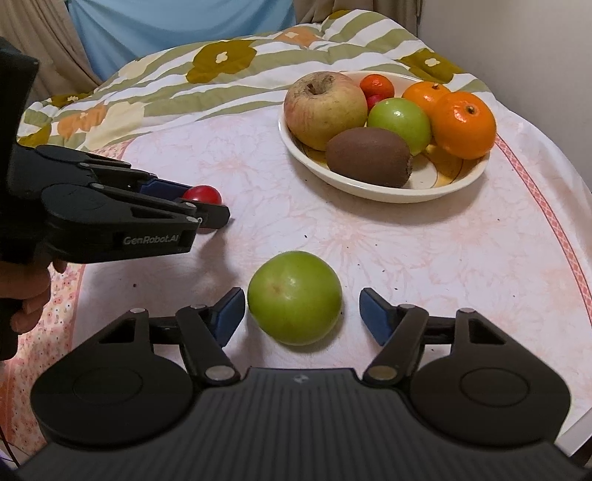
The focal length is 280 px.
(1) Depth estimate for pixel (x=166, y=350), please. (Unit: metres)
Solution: 0.151 m
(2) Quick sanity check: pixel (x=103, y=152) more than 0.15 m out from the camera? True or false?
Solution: true
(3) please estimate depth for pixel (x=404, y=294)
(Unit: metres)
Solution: 0.174 m
